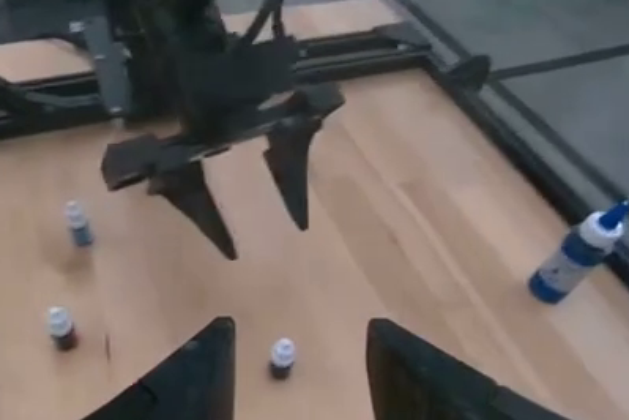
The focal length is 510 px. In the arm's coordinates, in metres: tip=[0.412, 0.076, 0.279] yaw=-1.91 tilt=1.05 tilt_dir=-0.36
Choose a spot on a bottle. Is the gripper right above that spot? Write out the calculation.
Bottle: at (590, 242)
Spot straight below the gripper: below the picture
Gap right in the picture ≈ 0.266 m
Gap up in the picture ≈ 0.221 m
Picture right, in the arm's axes = (cos(yaw), sin(yaw)) = (cos(-1.91), sin(-1.91)) = (-0.333, -0.943)
Picture up, in the arm's axes = (-sin(yaw), cos(yaw)) = (0.943, -0.333)
Move = gap right × picture right + gap up × picture up = 0.266 × (-0.333, -0.943) + 0.221 × (0.943, -0.333) = (0.120, -0.324) m
New position = tip + move = (0.412, 0.076) + (0.120, -0.324) = (0.532, -0.248) m
Length of the move = √(0.120² + (-0.324)²) = 0.346 m
Lined up (within 0.02 m)? 0.346 ≥ 0.02, so no
